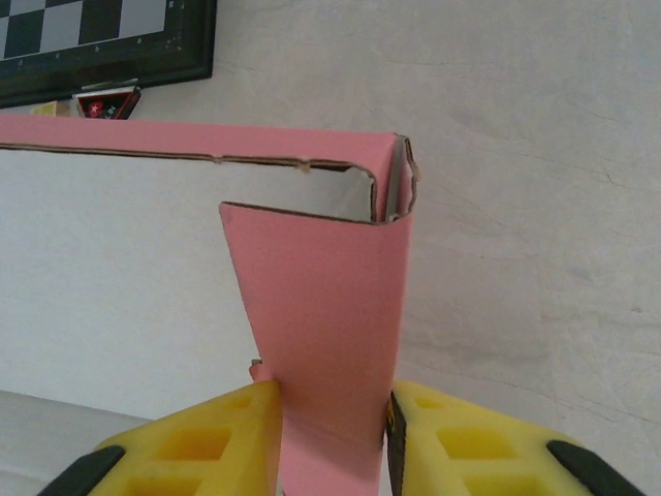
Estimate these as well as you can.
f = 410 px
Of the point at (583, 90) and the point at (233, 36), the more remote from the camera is the point at (233, 36).
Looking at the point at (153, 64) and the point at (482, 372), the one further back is the point at (153, 64).
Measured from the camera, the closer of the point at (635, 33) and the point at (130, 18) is the point at (635, 33).
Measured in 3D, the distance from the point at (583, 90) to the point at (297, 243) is 26.8 cm.
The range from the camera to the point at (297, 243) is 7.1 cm.
